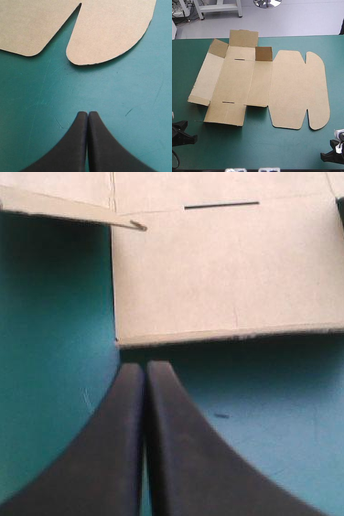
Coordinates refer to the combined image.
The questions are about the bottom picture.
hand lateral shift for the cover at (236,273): 7.2 cm right.
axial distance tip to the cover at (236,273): 21.7 cm.
